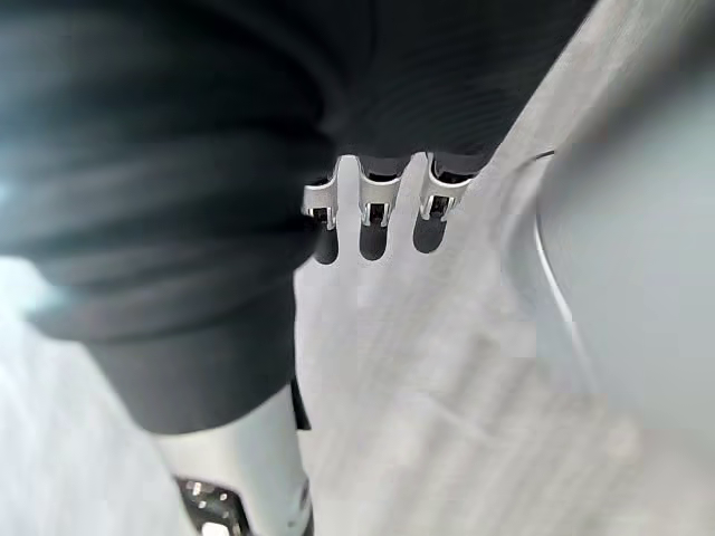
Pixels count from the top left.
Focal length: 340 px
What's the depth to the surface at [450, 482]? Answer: 59.3 cm
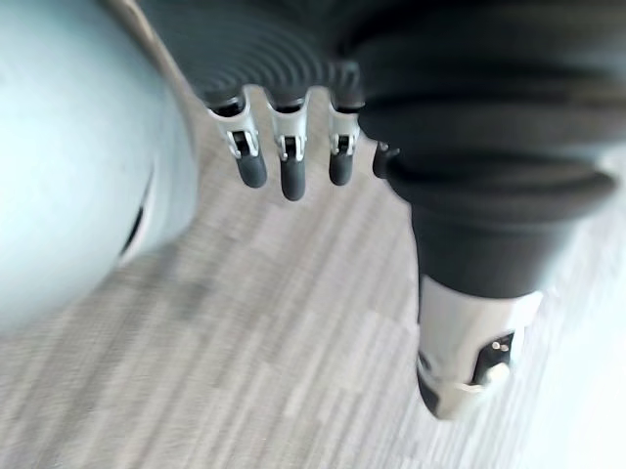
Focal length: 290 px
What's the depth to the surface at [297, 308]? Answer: 69.8 cm
